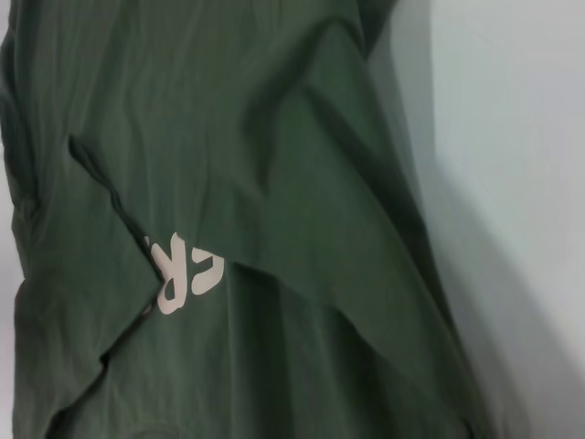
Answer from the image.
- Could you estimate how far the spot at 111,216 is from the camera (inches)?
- 16.2 in.
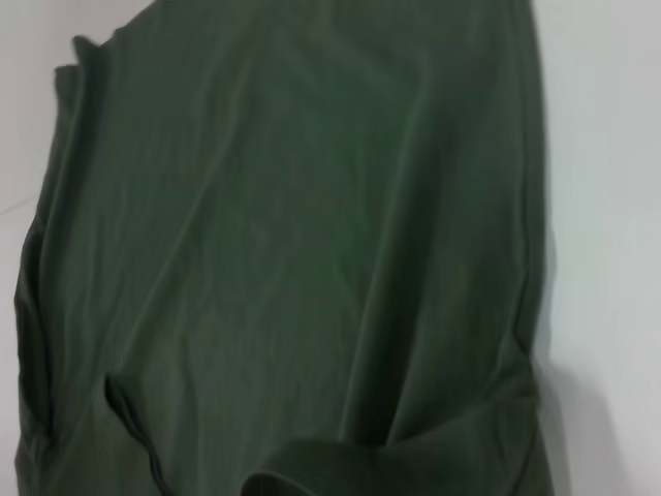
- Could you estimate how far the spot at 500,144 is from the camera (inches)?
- 12.4 in.
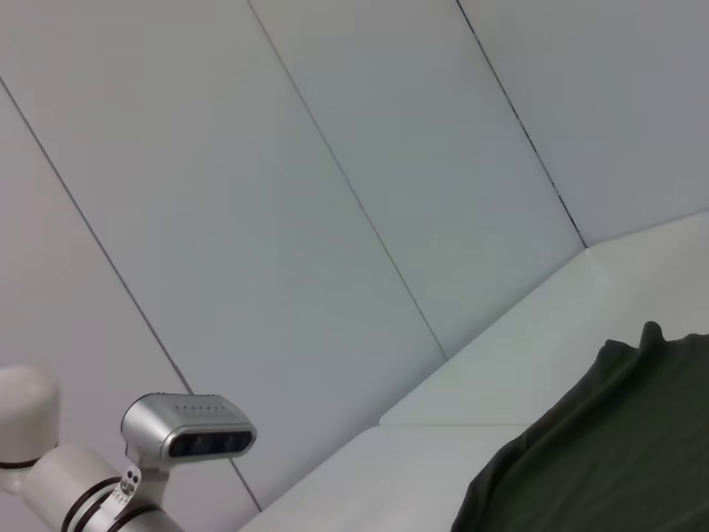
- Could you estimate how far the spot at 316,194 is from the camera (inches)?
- 41.4 in.
